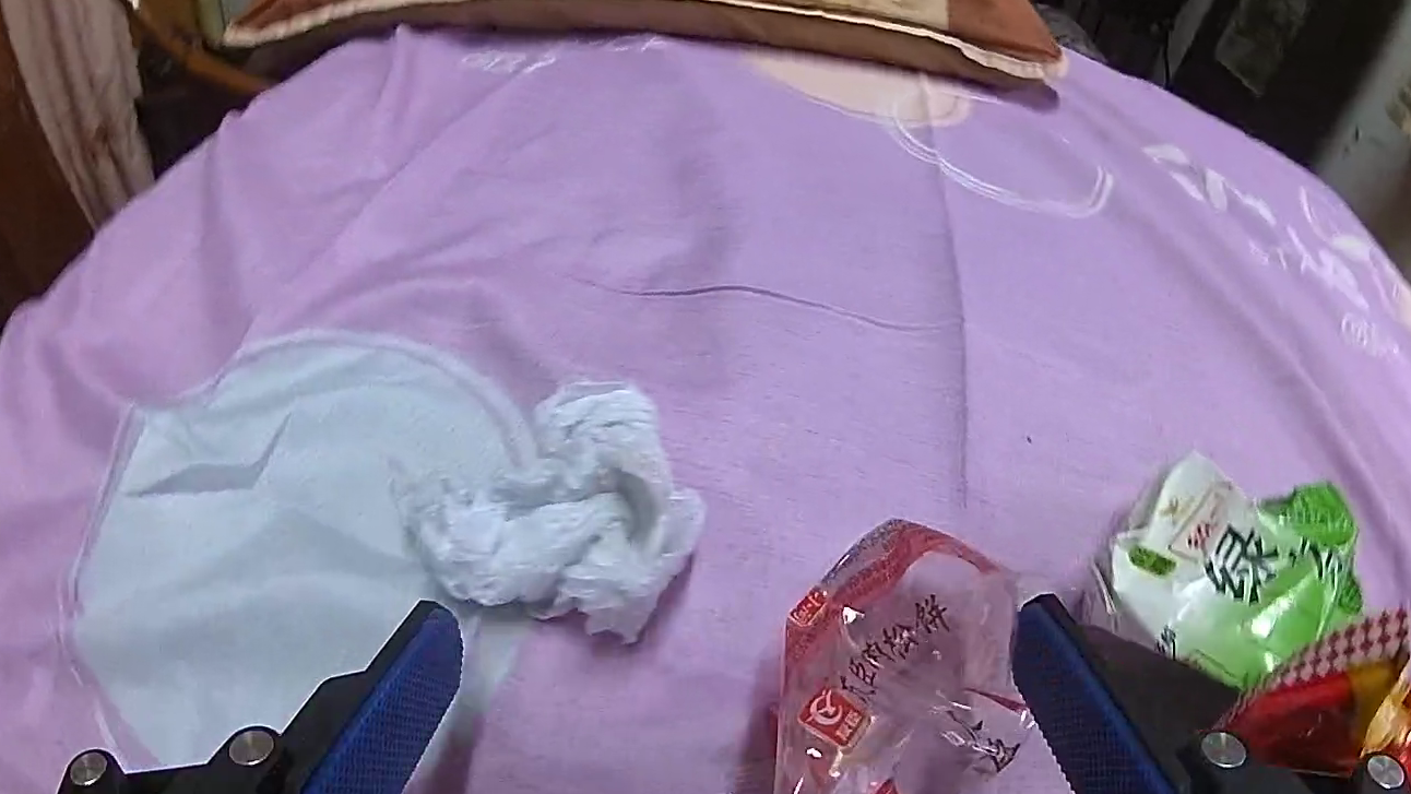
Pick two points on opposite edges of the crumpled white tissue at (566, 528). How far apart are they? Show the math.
Real span ≈ 4.6 cm
Opposite edges: (522, 460), (637, 637)
Apparent span = √((637 − 522)² + (637 − 460)²) = 211 px
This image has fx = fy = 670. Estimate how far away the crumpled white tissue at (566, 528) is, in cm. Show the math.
Depth = focal length × real span / apparent span = 670 × 4.6 / 211 = 14.6 cm
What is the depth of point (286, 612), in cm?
13.1
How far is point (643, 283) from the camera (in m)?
0.221
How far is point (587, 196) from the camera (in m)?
0.252
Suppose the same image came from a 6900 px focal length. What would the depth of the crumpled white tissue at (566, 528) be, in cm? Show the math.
Depth = focal length × real span / apparent span = 6900 × 4.6 / 211 = 150.4 cm
